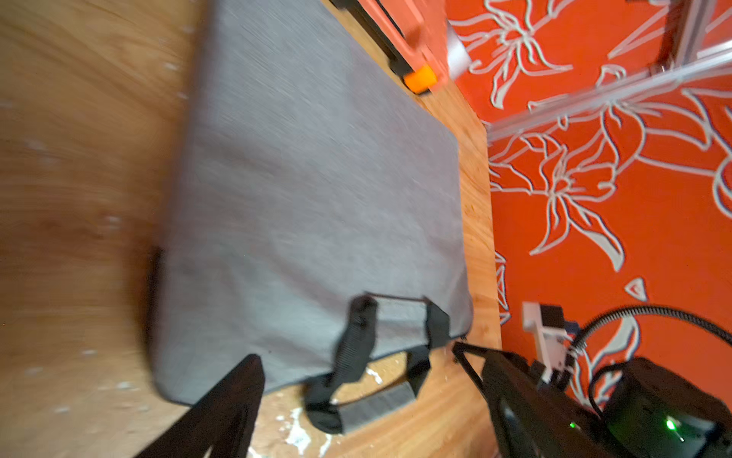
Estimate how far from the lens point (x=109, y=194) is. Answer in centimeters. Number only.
14.0

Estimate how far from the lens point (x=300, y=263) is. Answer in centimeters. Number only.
19.3

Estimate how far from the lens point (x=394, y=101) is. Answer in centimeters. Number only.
33.8

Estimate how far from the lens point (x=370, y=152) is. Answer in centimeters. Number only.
27.1

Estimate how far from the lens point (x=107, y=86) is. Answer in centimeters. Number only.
14.5

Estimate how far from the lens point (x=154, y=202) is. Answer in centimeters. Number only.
15.4

